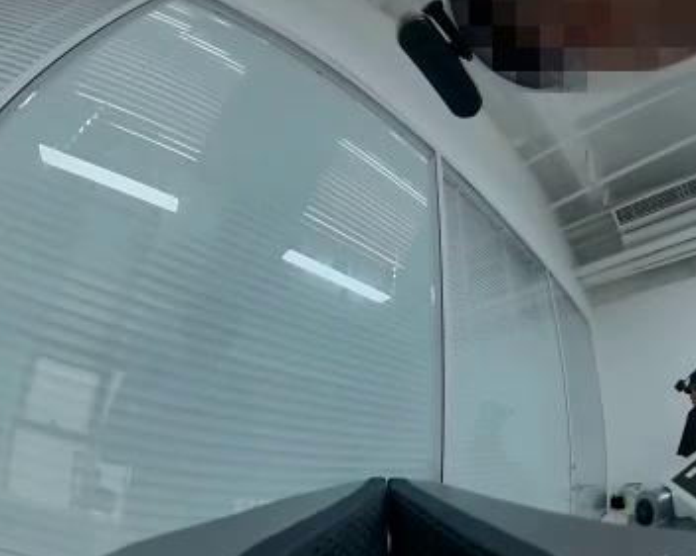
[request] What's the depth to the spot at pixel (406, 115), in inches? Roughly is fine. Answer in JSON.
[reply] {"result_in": 42}
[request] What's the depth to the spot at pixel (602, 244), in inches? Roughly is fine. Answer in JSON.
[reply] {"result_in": 85}
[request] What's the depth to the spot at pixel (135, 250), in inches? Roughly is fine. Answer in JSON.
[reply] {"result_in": 16}
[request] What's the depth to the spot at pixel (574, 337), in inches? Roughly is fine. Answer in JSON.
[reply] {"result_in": 61}
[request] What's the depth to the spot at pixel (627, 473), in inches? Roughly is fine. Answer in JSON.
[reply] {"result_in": 50}
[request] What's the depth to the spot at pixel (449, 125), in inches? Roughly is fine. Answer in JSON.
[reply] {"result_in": 52}
